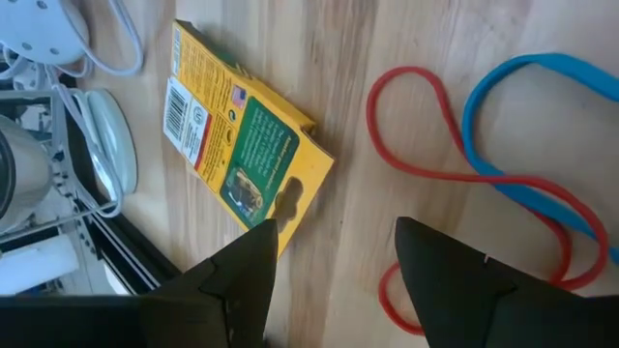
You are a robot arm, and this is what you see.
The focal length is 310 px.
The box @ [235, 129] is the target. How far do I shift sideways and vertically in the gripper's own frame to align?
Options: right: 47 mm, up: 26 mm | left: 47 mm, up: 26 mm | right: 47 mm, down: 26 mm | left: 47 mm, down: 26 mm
left: 47 mm, up: 26 mm
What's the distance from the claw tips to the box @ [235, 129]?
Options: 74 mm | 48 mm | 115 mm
74 mm
